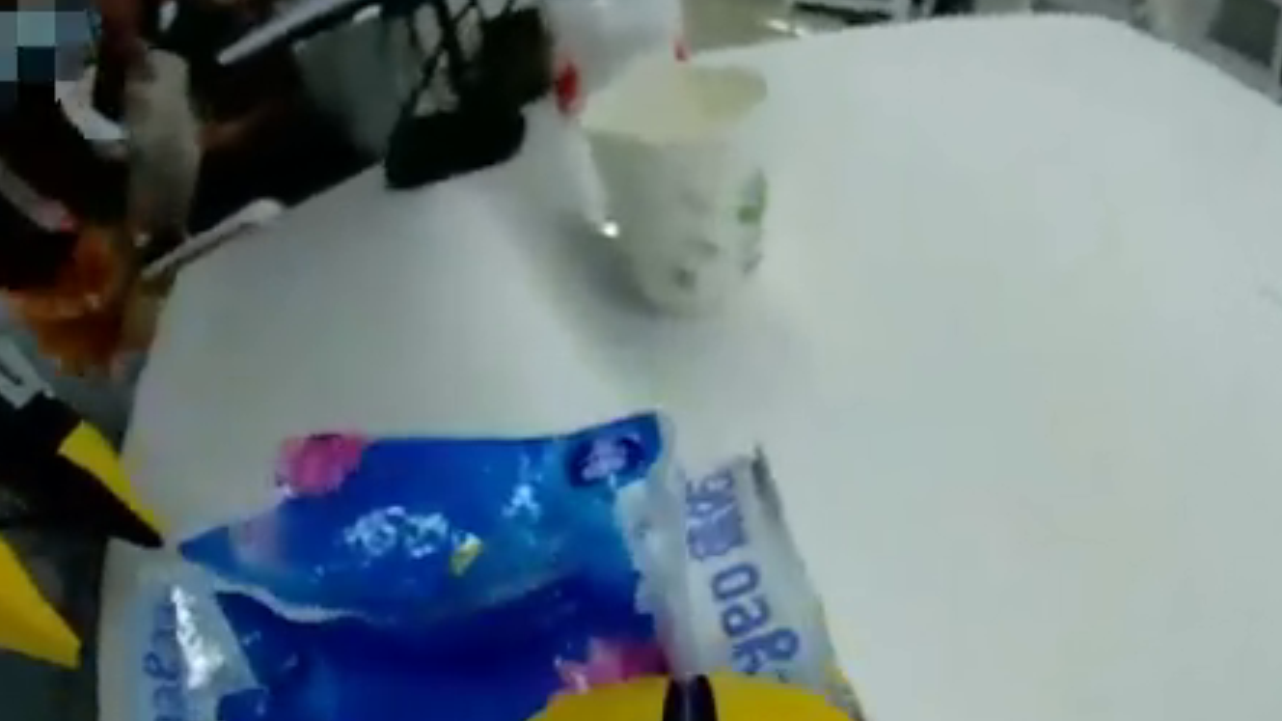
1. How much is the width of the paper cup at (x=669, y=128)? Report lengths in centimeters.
5.4 cm
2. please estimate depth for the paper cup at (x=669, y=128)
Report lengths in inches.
7.0 in
